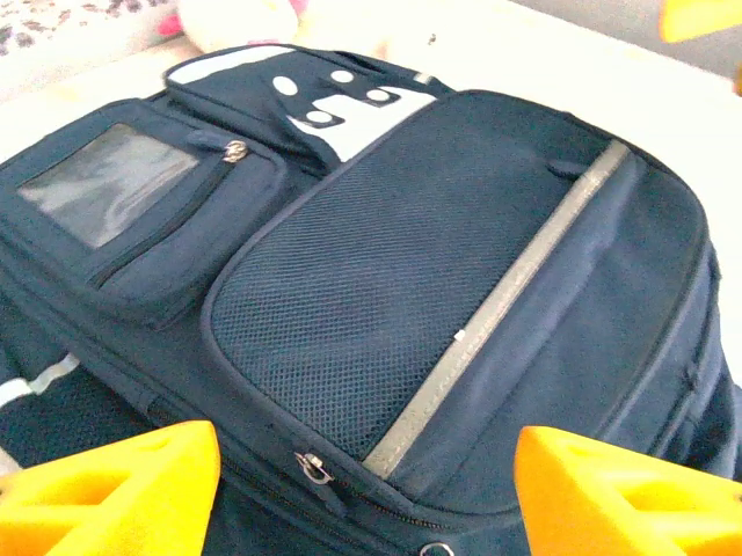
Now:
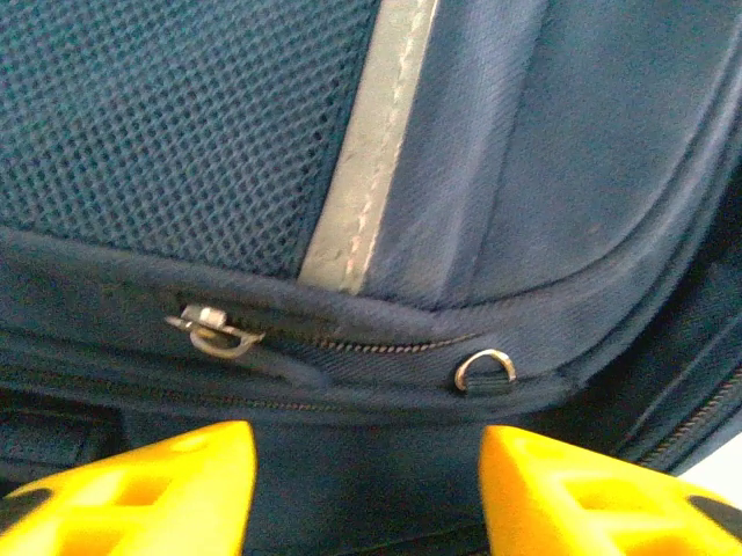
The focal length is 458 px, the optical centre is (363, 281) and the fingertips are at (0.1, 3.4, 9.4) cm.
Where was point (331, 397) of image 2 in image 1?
[341, 526]
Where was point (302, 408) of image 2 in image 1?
[320, 525]
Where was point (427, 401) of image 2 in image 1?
out of view
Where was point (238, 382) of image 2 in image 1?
[298, 494]
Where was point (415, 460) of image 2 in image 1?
out of view
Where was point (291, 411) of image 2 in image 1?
[314, 525]
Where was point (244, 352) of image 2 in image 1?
[321, 483]
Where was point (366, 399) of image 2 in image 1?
[365, 543]
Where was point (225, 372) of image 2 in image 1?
[297, 487]
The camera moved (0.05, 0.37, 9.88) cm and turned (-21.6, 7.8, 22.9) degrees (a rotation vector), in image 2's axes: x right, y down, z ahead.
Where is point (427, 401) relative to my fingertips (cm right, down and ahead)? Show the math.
Match in image 1: out of view, so can't triangulate
Depth: about 9.0 cm
Right of the camera = (x - centre x) * depth / focal length = (427 - 363) * 9.0 / 458 = 1.3 cm
Down from the camera = (y - centre y) * depth / focal length = (401 - 281) * 9.0 / 458 = 2.4 cm
Offset = (right, down, depth) - fingertips = (1.3, 2.4, 9.0) - (0.1, 3.4, 9.4) = (1.2, -1.0, -0.4) cm
Between the fingers? maybe
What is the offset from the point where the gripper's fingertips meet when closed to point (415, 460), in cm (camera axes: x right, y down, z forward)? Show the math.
Match in image 1: out of view, so can't triangulate
Depth: about 10.6 cm
Right of the camera = (x - centre x) * depth / focal length = (415 - 363) * 10.6 / 458 = 1.2 cm
Down from the camera = (y - centre y) * depth / focal length = (460 - 281) * 10.6 / 458 = 4.1 cm
Offset = (right, down, depth) - fingertips = (1.2, 4.1, 10.6) - (0.1, 3.4, 9.4) = (1.1, 0.7, 1.2) cm
Between the fingers? maybe
